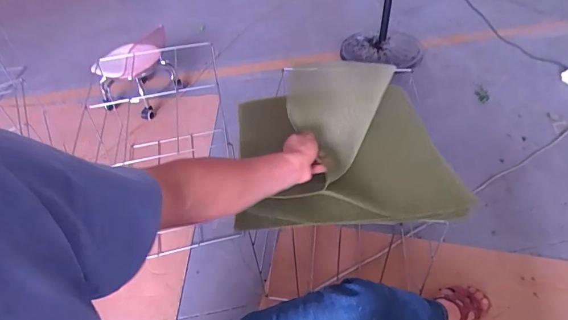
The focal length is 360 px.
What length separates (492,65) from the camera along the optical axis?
1794 mm

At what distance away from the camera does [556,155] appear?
1.34 meters

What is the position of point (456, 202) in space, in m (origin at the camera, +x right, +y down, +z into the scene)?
(0.321, 0.080, 0.670)

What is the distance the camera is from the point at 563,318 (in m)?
0.92

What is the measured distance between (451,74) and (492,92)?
0.23 m

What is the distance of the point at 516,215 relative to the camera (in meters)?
1.17

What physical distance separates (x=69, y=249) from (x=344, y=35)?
2.70 metres

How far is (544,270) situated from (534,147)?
55.7 centimetres

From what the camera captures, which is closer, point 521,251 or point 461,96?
point 521,251

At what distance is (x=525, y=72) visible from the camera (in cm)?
170.1

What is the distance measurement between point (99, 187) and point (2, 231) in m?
0.10

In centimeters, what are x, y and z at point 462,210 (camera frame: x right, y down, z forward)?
(33.3, 9.4, 67.0)

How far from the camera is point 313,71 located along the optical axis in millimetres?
1120

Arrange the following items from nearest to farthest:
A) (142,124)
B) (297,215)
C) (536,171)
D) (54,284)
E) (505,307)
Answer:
1. (54,284)
2. (297,215)
3. (505,307)
4. (536,171)
5. (142,124)

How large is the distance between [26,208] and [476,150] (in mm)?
1478

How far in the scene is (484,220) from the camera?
114.9cm

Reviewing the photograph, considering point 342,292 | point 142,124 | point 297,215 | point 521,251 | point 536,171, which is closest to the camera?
point 342,292

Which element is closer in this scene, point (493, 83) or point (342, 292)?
point (342, 292)

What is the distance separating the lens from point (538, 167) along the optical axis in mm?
1306

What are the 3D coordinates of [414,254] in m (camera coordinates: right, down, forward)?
(0.389, 0.282, 1.069)

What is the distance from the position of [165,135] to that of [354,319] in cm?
130.2

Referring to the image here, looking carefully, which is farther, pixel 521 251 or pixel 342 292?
pixel 521 251

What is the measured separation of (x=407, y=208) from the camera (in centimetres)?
68.2
